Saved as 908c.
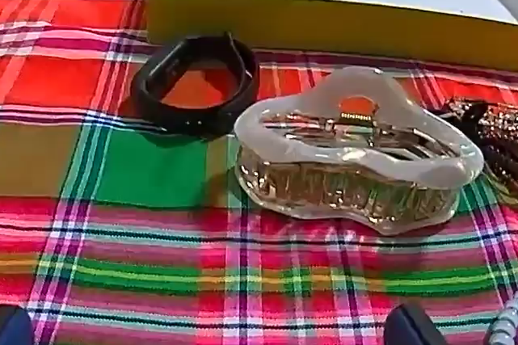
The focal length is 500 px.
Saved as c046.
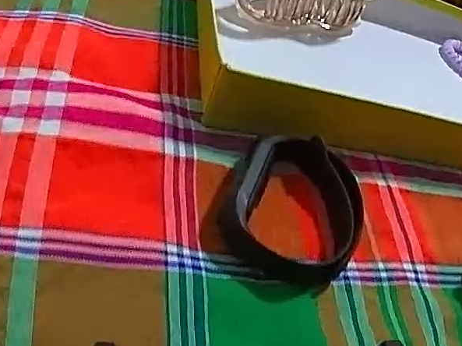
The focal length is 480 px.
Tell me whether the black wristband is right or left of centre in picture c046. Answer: right
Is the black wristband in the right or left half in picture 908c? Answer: left
